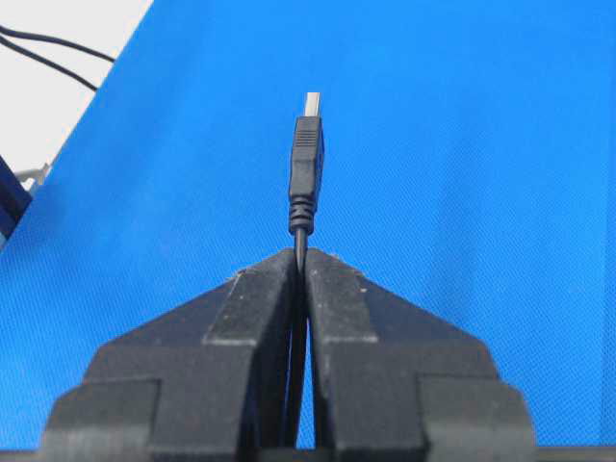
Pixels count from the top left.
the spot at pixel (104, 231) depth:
25 cm
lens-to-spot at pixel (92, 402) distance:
7 cm
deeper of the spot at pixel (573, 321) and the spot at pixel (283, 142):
The spot at pixel (283, 142)
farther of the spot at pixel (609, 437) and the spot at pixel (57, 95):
The spot at pixel (57, 95)
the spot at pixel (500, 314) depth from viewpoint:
23 cm
